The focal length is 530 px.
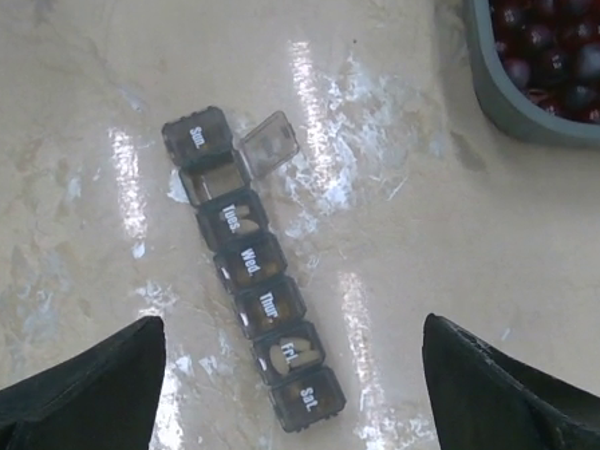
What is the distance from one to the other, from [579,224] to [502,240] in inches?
2.03

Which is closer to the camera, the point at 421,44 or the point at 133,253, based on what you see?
the point at 133,253

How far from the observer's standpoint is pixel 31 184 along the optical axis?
0.341 metres

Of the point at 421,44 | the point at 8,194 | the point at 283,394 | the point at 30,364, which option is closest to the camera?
the point at 283,394

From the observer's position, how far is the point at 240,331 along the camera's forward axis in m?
0.324

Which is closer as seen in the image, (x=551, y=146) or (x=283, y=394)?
(x=283, y=394)

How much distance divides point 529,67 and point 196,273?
238 mm

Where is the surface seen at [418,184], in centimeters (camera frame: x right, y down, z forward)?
(7.6, -2.6, 34.4)

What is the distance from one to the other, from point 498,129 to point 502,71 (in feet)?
0.217

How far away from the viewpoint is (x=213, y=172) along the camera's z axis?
0.334 m

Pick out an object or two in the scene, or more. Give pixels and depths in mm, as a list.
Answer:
- containers (248, 285): 307 mm

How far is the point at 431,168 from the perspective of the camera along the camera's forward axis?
34.6 centimetres

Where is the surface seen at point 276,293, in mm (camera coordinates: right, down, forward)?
(-14, 40, 306)

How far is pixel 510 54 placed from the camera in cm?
32.3

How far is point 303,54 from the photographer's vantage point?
0.361 meters

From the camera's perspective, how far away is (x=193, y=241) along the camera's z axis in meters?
0.335

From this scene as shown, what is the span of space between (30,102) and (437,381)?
33.0cm

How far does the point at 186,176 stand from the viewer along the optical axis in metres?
0.329
